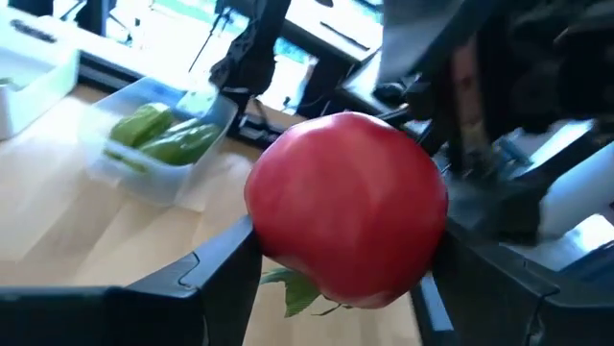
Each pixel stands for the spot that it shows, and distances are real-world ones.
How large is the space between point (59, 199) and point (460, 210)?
41.4 cm

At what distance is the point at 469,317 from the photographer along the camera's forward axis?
7.6cm

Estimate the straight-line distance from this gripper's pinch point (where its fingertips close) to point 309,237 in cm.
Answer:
2.5

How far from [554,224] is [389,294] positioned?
10.622 feet

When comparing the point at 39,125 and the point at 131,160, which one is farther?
the point at 39,125

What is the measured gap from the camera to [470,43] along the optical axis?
14.1 cm

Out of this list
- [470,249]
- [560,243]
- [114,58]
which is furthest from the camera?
[560,243]

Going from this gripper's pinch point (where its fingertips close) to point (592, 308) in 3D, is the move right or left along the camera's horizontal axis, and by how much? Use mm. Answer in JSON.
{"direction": "right", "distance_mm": 32}

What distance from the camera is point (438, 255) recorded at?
90mm

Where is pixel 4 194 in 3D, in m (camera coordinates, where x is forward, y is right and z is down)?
(0.332, -0.329, 0.020)

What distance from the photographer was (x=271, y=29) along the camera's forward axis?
0.475m

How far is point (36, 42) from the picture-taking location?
1.504 ft

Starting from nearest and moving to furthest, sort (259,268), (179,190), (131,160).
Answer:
(259,268)
(131,160)
(179,190)

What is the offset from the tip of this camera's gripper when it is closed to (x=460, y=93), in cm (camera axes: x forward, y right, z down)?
(4.3, 6.5, -6.0)

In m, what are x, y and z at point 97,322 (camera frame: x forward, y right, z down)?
(0.039, -0.027, 0.018)

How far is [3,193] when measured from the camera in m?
0.332

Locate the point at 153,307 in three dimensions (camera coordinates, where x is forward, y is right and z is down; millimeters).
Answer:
(49, -25, 21)

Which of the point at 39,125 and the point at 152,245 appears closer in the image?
the point at 152,245

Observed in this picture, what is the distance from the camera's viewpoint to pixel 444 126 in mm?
173

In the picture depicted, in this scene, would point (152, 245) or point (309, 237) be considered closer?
point (309, 237)

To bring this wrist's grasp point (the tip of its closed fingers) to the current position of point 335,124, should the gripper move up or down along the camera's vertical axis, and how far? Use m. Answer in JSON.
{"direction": "up", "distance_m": 0.035}

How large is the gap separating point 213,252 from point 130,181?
1.186 feet

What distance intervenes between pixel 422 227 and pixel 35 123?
521 mm

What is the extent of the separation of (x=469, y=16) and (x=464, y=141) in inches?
2.93

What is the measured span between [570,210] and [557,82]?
3068 millimetres

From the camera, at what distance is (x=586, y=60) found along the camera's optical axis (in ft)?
0.452

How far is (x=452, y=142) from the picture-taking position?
0.570ft
